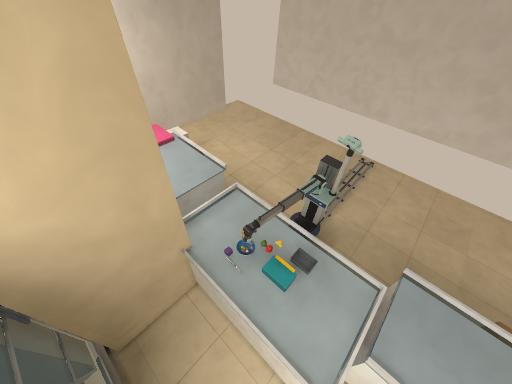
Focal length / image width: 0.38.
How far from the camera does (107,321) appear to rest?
171.1 cm

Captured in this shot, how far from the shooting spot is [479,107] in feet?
14.34

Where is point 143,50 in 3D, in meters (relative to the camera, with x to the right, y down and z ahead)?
(-2.008, -2.526, 3.764)

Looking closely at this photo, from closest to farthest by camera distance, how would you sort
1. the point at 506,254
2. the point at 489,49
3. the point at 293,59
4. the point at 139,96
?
the point at 139,96 < the point at 506,254 < the point at 489,49 < the point at 293,59

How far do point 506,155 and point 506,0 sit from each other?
282.6 cm

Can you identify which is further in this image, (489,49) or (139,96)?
(489,49)

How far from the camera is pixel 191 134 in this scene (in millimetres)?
4890

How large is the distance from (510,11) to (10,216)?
676.5 cm

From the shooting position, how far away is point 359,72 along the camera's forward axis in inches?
217.16

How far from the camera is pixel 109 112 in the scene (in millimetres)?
976

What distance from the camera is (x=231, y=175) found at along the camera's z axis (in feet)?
12.95

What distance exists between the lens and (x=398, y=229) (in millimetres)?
3244

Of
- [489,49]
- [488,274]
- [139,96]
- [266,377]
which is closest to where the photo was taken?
[139,96]

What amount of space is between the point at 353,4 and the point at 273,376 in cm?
708.4

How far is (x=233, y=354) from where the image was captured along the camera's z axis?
2.08 m

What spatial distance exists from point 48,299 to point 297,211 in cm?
289.2

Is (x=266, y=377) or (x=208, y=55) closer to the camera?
(x=266, y=377)

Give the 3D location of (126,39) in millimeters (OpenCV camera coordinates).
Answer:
(-2156, -2538, 3510)

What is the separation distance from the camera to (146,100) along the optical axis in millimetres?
4231

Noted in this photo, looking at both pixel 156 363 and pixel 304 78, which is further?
pixel 304 78

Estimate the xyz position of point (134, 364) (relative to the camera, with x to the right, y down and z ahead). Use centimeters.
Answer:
(-114.8, 162.9, 199.2)

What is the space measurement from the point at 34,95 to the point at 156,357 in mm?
2329

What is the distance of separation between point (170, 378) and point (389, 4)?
7250mm
